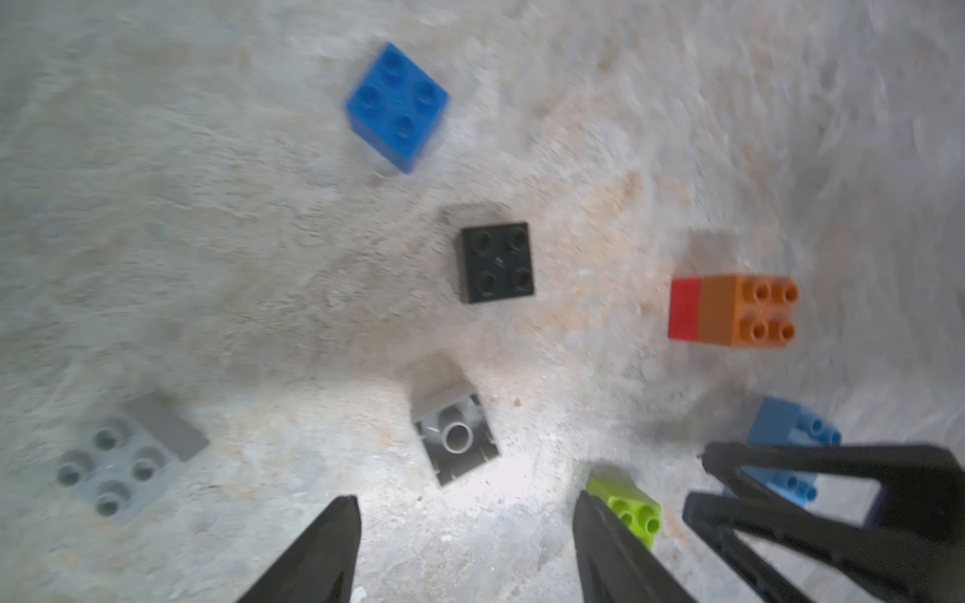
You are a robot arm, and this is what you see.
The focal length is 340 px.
Q: Robot gripper question: is the black brick near (496,263) within 6cm of the fingertips in a straight line?
A: No.
Q: Keeping the orange brick near (747,311) where it is, which way must the black brick near (496,263) be moved to reach it, right or left?
A: Right.
Q: In the picture, is the blue brick near (397,104) further left or further right than the grey brick near (125,459)?
A: Right.
Q: Which way in the frame, right or left, does the red brick near (684,311) need to be nudged to align with the gripper?
A: Left.
Q: Answer up or down. In the frame, which way is the orange brick near (747,311) from the grey brick near (125,459)?
A: Up.
Q: do the fingertips undershoot the blue brick near (397,104) when the gripper goes 13cm forward?
A: No.
